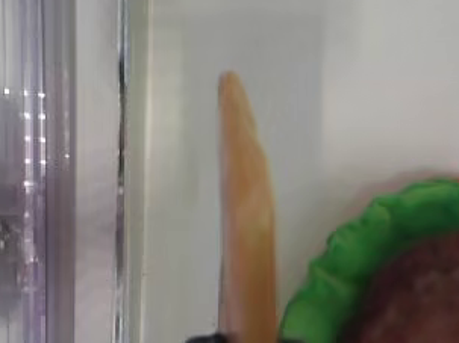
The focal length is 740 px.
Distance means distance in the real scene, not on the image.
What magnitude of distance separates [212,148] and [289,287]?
0.059m

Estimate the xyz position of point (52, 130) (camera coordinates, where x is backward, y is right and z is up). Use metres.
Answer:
(-0.246, -0.058, 0.013)

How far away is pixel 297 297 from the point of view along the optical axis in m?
0.242

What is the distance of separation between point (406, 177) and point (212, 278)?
8.0 cm

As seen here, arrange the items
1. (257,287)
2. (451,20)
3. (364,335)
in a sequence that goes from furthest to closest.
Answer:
1. (451,20)
2. (364,335)
3. (257,287)

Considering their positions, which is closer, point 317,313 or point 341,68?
point 317,313

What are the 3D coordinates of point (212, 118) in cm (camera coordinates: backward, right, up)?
(-25.8, -0.6, 1.8)

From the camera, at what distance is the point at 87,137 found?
0.816ft

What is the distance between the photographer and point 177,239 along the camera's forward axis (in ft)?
0.858

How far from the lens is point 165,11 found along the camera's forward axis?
0.250 metres

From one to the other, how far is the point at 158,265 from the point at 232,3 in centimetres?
9.4

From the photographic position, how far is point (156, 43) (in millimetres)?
251

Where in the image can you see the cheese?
(247, 278)

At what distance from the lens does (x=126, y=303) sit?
255 mm

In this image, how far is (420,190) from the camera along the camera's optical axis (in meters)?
0.248

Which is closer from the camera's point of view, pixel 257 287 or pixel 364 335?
pixel 257 287

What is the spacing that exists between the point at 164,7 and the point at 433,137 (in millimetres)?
108

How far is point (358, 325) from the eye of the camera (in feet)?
0.748
